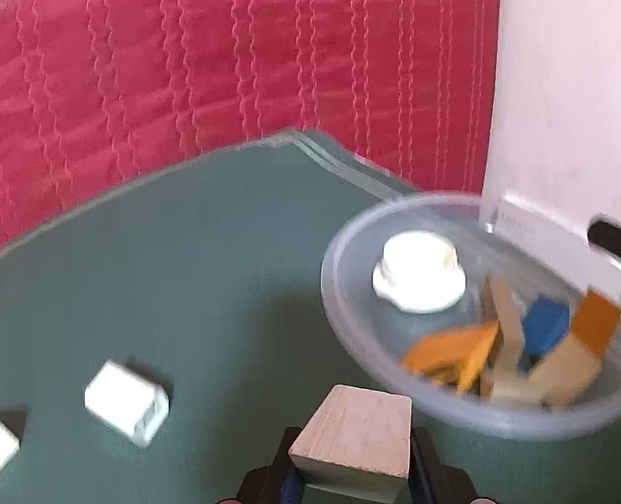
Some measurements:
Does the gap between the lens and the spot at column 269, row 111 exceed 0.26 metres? yep
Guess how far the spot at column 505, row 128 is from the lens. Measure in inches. 31.4
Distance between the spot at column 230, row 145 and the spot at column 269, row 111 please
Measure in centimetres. 8.0
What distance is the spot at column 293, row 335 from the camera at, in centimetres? 22.9
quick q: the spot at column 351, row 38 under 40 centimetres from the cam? nope
